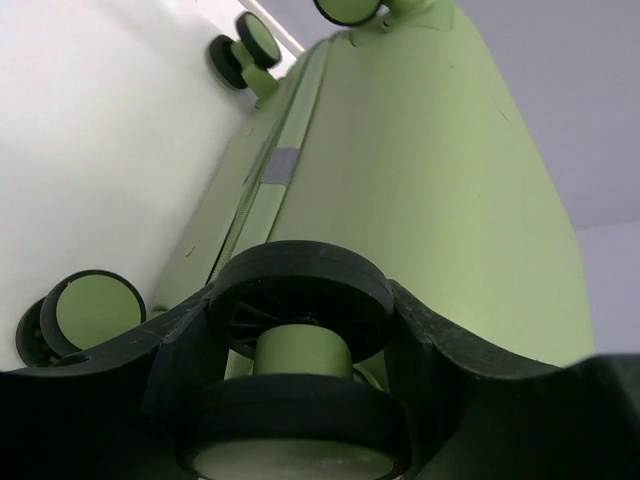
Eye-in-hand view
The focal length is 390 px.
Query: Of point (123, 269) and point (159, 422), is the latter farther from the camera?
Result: no
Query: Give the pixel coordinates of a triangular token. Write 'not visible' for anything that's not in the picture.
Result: not visible
